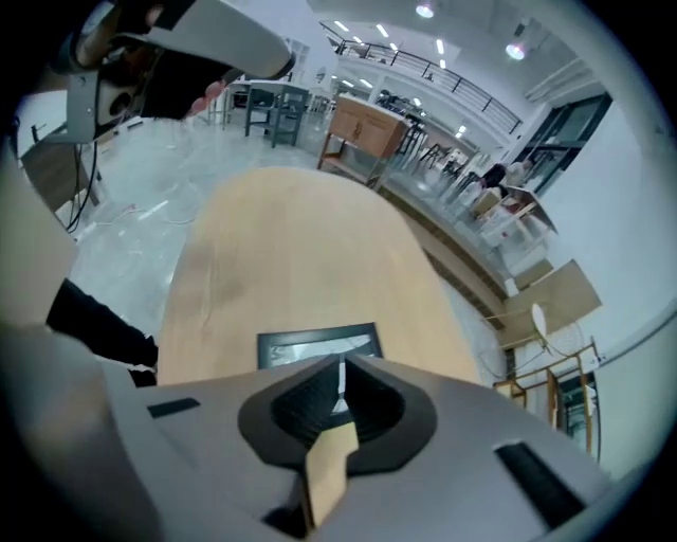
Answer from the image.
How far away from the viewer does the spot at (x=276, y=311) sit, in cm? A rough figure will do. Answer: 20
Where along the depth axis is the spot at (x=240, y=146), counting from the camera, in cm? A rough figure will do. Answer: 143
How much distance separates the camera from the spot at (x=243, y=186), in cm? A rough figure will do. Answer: 31
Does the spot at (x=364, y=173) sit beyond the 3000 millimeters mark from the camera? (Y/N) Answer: N
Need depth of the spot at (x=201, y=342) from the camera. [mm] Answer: 141
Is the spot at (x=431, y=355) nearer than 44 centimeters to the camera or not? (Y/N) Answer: Y
